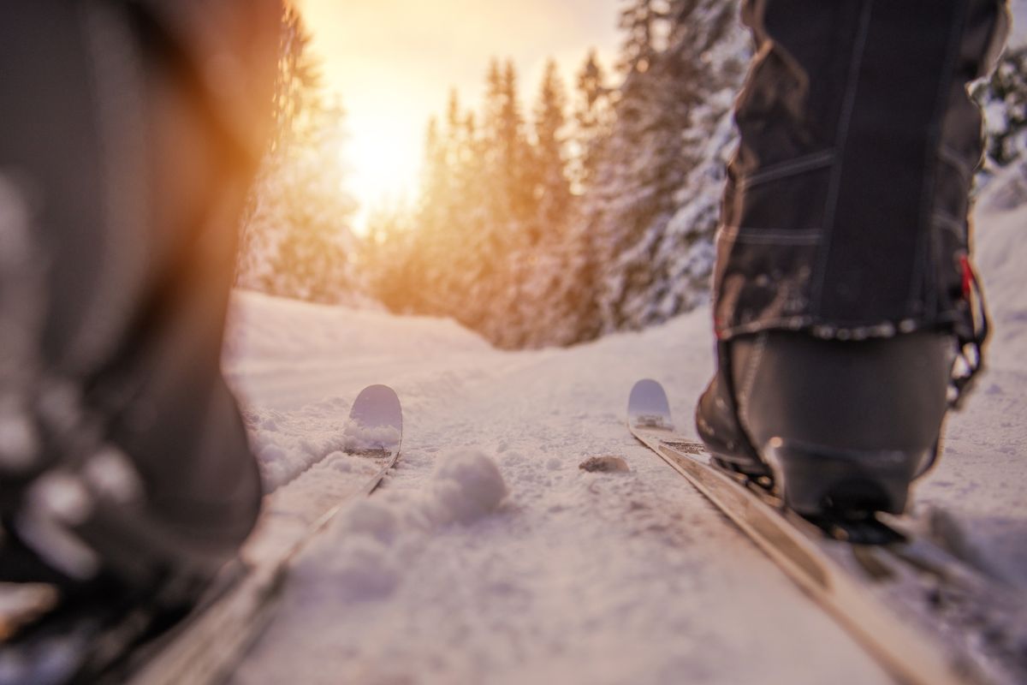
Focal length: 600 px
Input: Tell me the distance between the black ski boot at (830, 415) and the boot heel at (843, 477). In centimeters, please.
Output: The vector from the black ski boot at (830, 415) to the boot heel at (843, 477) has a length of 3.1 cm.
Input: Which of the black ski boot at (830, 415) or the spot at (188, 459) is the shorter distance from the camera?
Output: Weighing the black ski boot at (830, 415) against the spot at (188, 459) for camera distance, the nearer is the spot at (188, 459).
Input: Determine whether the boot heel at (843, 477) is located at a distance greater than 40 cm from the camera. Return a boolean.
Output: false
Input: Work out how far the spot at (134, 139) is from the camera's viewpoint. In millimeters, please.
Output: In this image, the depth of the spot at (134, 139) is roughly 234 mm.
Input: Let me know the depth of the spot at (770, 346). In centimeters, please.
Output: The spot at (770, 346) sits 32.6 cm from the camera.
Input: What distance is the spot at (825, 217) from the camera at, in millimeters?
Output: The spot at (825, 217) sits 304 mm from the camera.
